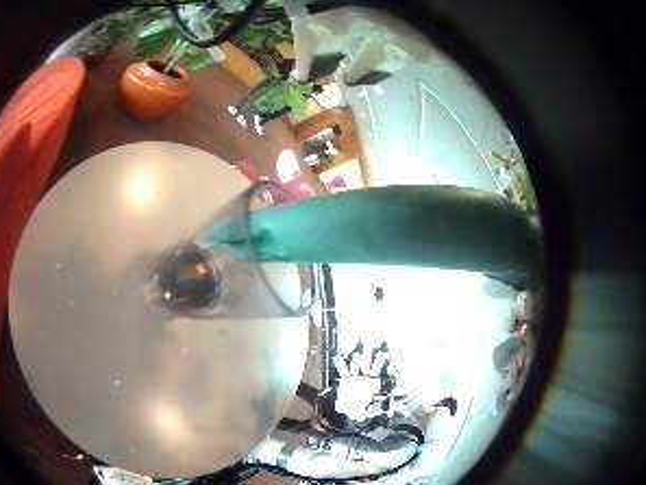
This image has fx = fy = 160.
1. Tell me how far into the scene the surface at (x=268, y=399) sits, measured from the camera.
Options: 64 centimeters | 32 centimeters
32 centimeters
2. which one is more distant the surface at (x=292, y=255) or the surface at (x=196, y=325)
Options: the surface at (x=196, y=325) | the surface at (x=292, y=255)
the surface at (x=196, y=325)
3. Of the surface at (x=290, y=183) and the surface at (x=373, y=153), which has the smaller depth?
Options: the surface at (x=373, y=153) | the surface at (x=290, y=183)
the surface at (x=290, y=183)
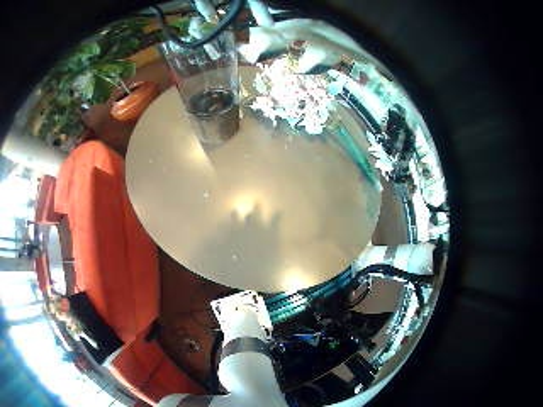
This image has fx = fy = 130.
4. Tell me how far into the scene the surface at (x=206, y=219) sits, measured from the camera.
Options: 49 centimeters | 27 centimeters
27 centimeters
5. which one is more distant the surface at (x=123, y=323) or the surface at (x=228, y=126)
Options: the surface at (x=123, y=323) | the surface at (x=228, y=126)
the surface at (x=123, y=323)
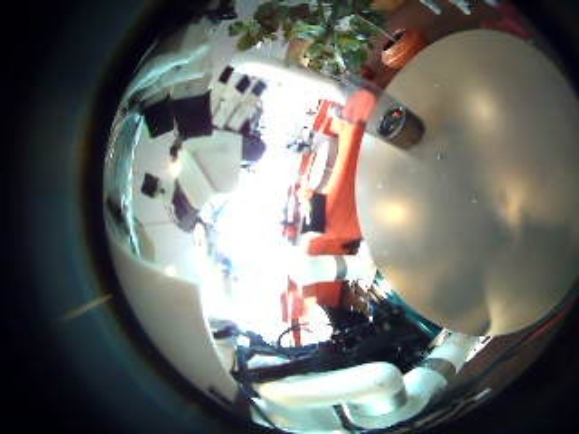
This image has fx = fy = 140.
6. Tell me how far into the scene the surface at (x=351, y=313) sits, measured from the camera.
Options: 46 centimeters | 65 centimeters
46 centimeters
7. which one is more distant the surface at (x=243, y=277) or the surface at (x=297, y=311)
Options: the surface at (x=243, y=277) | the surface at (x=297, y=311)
the surface at (x=243, y=277)
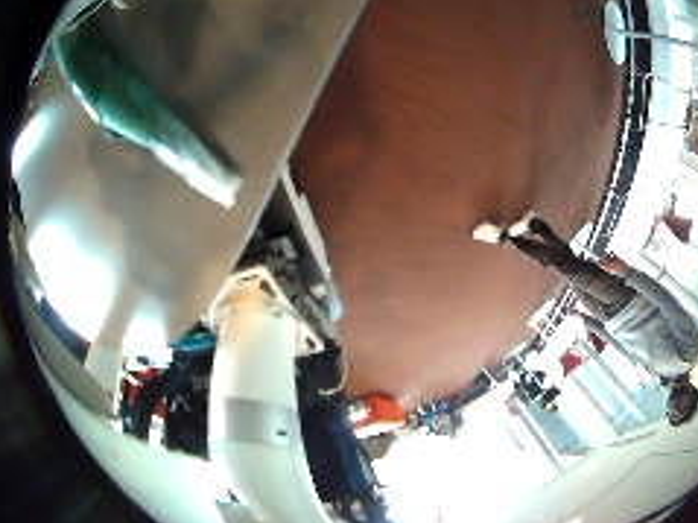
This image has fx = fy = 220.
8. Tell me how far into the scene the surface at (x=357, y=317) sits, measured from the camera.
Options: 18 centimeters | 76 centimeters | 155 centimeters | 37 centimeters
155 centimeters
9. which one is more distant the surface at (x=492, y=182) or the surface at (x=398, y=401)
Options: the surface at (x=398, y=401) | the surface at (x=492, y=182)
the surface at (x=398, y=401)
